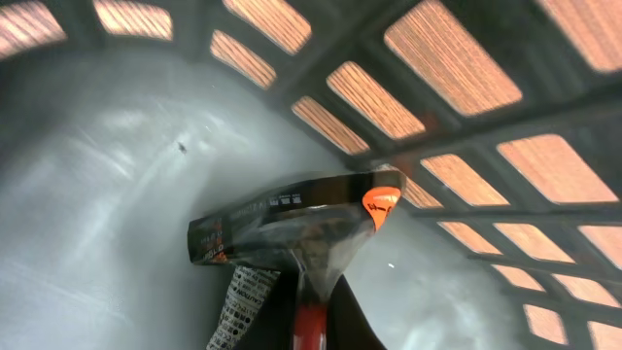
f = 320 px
- sensor-to-point at x=305, y=16 distance: 0.065 metres.
- measured depth of the point at x=594, y=65: 0.047 metres.
- the point at x=61, y=32 vs the point at x=328, y=159 closest: The point at x=61, y=32.
- the point at x=574, y=312 behind the point at x=148, y=25 (depth): 0.045 metres.
- the point at x=520, y=24 range from camera: 0.047 metres.
- the point at x=328, y=159 → the point at x=574, y=312 length: 0.117 metres.
